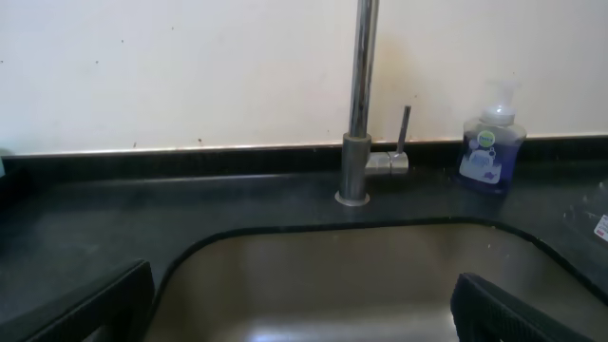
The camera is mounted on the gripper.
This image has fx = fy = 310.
Distance from the claw tips to the faucet at column 359, row 95 is estimated at 31.1 cm.
Distance from the claw tips to the soap bottle at column 489, row 151 is estimated at 44.9 cm.
